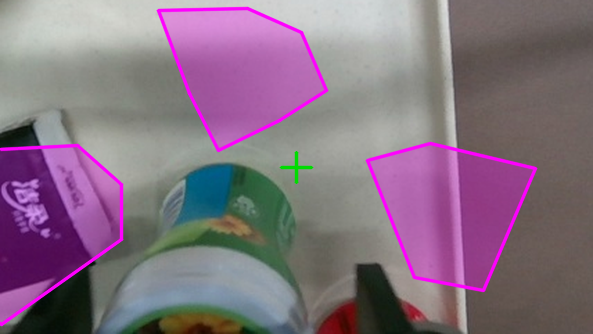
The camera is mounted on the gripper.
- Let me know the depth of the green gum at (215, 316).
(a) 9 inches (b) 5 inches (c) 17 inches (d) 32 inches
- b
